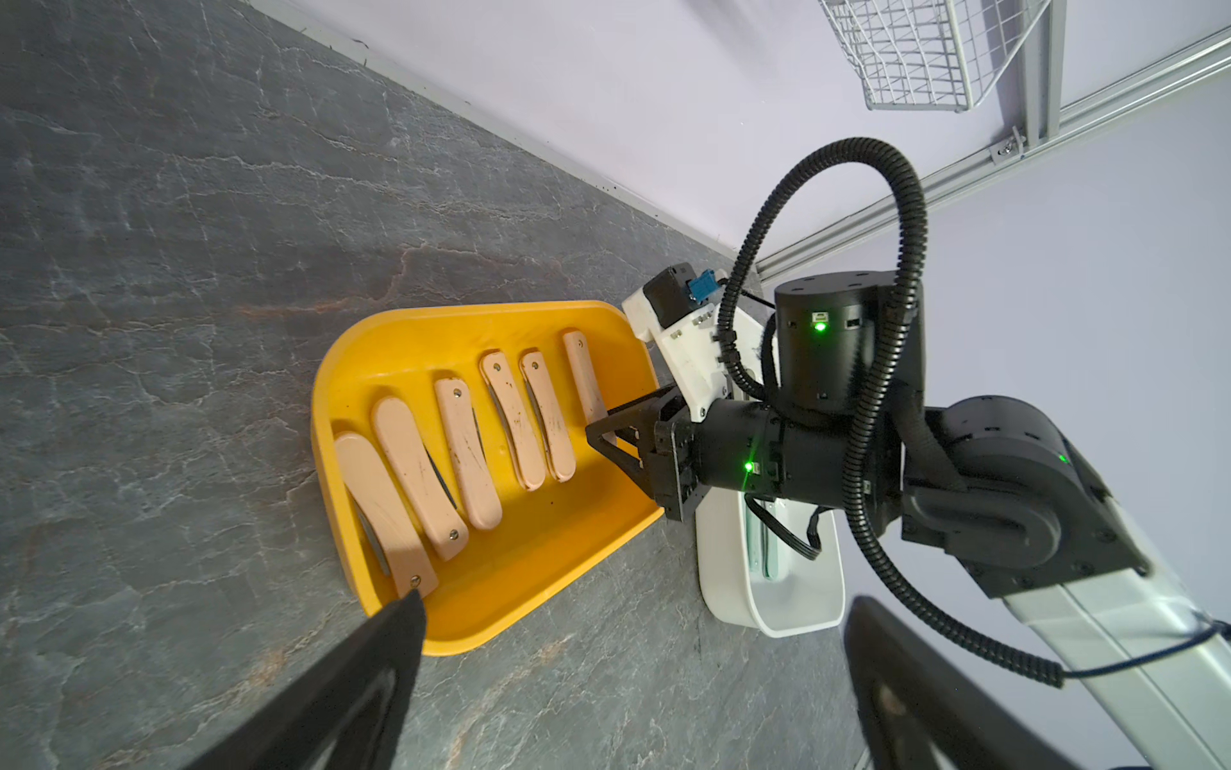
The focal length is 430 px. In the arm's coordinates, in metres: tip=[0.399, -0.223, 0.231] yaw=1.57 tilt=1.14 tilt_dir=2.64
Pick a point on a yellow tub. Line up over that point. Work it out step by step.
Yellow tub: pixel (566, 522)
Where the gripper would land: (331, 614)
Offset right in the image: about 0.141 m
Offset up in the image: about 0.058 m
Image right, in the arm's axes = (cos(yaw), sin(yaw)) = (cos(1.57), sin(1.57)) = (0.001, 1.000)
Image up, in the arm's axes = (-sin(yaw), cos(yaw)) = (-1.000, 0.001)
Move = offset right * image right + offset up * image up = 0.141 * (0.001, 1.000) + 0.058 * (-1.000, 0.001) = (-0.058, 0.141) m
Goal = tip + move = (0.399, -0.223) + (-0.058, 0.141) = (0.341, -0.082) m
Length of the move = sqrt((-0.058)^2 + 0.141^2) = 0.152 m
Lined up before the move (within 0.02 m)? 0.152 >= 0.02, so no
